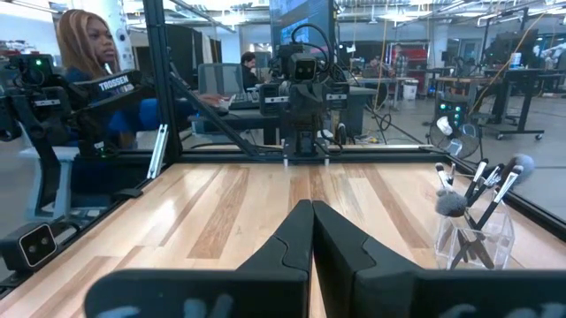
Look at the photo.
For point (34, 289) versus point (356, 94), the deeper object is point (356, 94).
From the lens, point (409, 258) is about 0.376 m away.
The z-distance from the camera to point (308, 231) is 0.077 m.
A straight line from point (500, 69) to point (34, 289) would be 5.016 m long.
